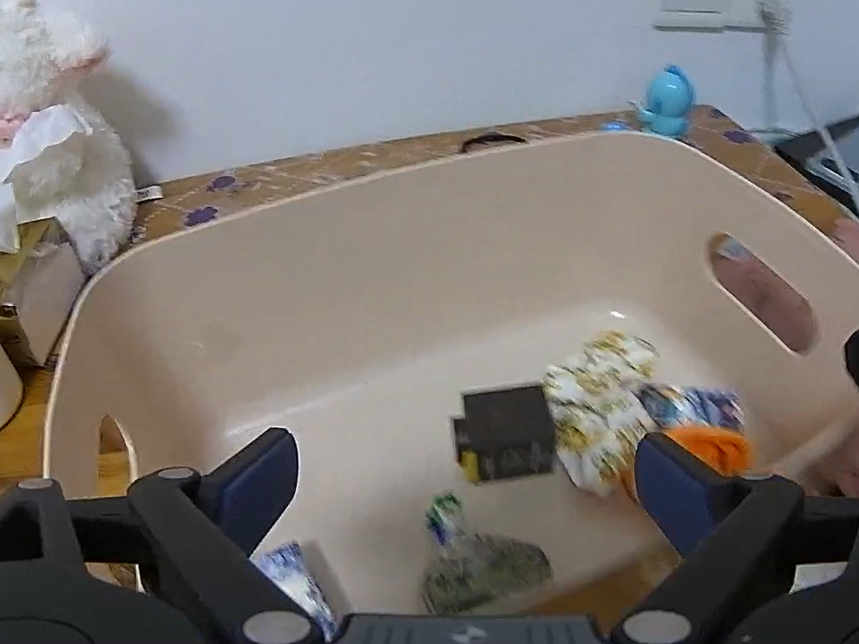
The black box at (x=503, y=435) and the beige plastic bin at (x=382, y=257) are 4.0 in apart.
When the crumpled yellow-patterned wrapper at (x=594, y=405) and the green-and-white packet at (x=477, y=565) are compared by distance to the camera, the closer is the green-and-white packet.
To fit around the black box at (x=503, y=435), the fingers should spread 1.8 in.
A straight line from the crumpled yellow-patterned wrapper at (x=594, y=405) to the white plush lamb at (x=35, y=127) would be 16.2 in long.
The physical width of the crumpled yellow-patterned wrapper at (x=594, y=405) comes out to 1.8 in.
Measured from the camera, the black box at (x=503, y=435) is 10.9 in away.
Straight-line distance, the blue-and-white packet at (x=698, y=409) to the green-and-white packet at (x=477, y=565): 4.9 in.
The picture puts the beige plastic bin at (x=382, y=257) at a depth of 12.2 in.
